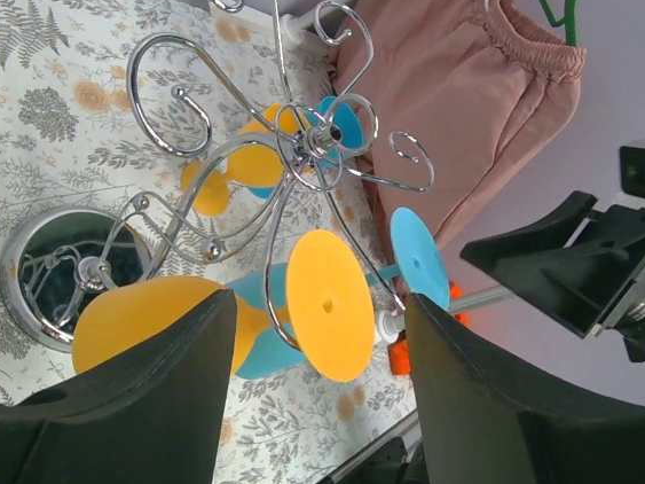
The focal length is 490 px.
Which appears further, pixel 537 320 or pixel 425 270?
pixel 537 320

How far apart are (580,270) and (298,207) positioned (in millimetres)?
502

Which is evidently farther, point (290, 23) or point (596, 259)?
point (290, 23)

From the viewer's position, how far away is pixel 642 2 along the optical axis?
677 mm

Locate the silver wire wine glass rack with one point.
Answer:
[59, 266]

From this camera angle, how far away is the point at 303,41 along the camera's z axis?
0.906 meters

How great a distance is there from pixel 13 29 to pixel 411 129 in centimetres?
52.6

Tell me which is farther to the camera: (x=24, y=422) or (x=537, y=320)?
(x=537, y=320)

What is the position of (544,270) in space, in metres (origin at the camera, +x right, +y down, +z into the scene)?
(0.153, 0.019, 0.336)

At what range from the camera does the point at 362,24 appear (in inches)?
32.92

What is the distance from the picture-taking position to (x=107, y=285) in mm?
488

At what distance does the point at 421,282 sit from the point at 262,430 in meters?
0.373

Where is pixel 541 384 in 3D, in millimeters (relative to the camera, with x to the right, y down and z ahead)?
(36, 23, 79)

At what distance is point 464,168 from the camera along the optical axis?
0.688 m

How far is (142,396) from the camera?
0.075 metres

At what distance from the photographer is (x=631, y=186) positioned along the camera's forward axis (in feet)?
1.255

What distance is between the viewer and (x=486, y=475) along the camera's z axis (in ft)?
0.245

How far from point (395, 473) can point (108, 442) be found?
68.0 centimetres
